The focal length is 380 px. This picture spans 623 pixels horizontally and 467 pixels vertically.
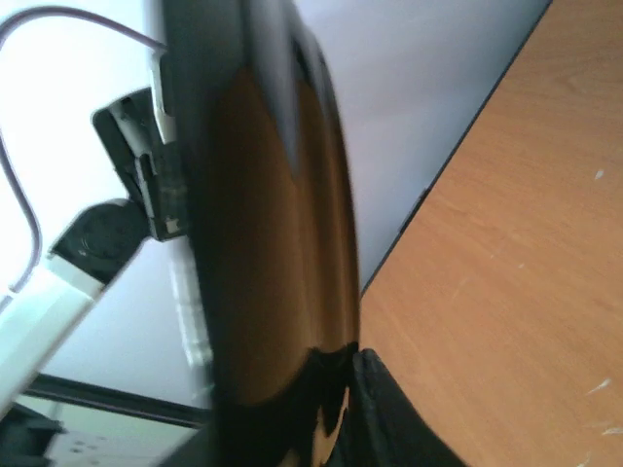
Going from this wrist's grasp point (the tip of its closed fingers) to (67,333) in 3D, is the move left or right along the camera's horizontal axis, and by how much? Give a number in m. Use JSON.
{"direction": "left", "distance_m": 0.221}

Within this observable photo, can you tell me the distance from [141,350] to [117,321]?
0.241ft

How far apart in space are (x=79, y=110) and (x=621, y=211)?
0.61m

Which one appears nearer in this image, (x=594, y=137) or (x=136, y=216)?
(x=136, y=216)

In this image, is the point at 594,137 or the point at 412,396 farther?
the point at 412,396

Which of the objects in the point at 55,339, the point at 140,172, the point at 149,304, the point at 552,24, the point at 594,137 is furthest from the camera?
the point at 149,304

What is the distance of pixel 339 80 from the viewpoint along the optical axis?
1.858ft

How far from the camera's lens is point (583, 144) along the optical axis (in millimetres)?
373

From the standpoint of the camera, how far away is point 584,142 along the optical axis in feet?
1.22

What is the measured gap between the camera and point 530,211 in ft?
1.31

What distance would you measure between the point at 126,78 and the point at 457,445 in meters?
0.57

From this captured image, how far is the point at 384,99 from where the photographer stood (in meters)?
0.59

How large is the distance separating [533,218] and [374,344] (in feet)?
0.91

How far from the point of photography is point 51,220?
54.4cm

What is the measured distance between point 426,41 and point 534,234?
13.47 inches

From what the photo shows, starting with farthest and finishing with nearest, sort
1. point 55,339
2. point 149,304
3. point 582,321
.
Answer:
point 149,304 → point 55,339 → point 582,321

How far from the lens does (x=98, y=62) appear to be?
477 mm

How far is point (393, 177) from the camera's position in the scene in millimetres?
644

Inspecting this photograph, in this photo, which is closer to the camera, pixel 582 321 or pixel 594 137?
pixel 582 321

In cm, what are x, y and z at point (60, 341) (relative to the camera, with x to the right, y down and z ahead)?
(-22.6, 9.9, 34.1)

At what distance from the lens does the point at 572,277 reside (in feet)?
1.09

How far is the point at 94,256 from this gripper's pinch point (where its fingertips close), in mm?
295

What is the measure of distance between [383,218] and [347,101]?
0.21 meters

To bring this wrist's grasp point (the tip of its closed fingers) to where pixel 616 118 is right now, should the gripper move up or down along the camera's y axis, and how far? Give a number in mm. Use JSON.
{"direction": "up", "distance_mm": 139}

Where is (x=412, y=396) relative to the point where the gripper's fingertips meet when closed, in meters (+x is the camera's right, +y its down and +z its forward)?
(0.117, 0.161, 0.350)

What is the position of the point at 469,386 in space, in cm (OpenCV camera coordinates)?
(16.0, 15.7, 38.2)

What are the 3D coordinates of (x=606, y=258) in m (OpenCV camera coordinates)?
(0.246, 0.022, 0.313)
